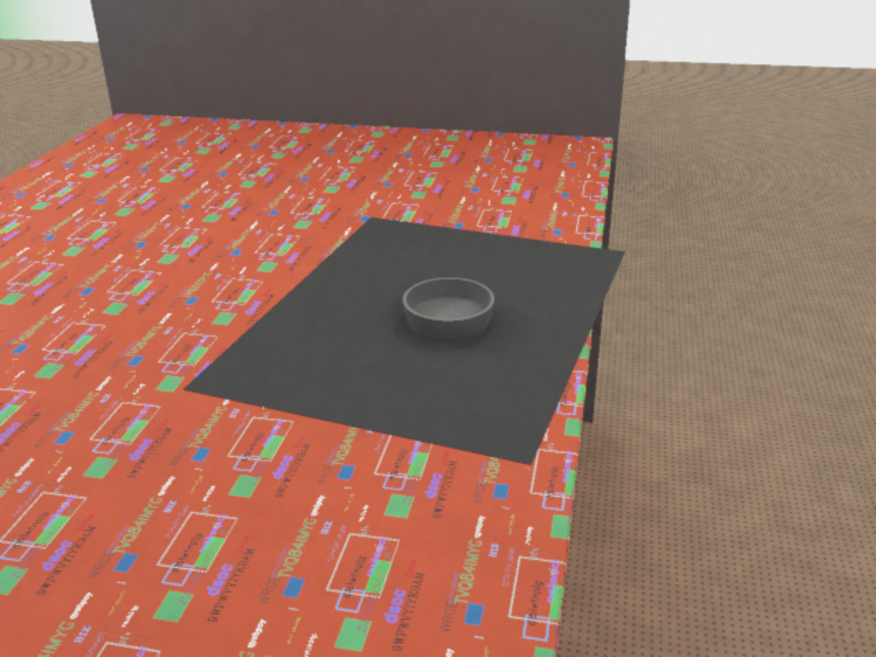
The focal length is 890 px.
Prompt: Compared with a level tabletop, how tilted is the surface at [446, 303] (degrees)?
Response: 2°

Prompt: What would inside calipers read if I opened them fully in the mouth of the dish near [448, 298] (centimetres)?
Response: 11.0 centimetres

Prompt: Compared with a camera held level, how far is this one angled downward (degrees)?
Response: 30°

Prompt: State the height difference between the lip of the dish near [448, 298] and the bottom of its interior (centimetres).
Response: 2.5 centimetres

